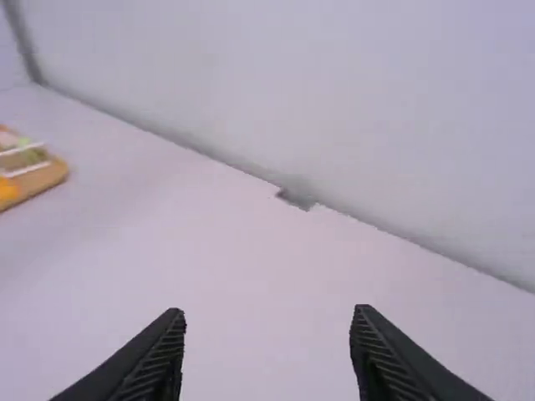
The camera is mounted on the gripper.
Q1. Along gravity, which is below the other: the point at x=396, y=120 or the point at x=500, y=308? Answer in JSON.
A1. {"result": "point at x=500, y=308"}

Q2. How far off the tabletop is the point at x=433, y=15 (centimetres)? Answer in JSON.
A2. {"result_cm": 30}

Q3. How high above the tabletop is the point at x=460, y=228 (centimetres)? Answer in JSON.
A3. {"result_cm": 4}

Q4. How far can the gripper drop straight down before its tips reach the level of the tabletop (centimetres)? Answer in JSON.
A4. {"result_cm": 27}

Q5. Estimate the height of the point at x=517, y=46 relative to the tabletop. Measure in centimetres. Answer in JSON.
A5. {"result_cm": 29}

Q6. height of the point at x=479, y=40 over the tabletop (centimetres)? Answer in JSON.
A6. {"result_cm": 29}

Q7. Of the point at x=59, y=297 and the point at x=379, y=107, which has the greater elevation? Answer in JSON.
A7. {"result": "point at x=379, y=107"}

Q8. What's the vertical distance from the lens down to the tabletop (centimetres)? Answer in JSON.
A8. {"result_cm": 36}

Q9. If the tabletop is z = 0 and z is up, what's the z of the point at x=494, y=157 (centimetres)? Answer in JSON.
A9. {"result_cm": 16}

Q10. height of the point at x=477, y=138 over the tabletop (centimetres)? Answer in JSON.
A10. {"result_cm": 18}

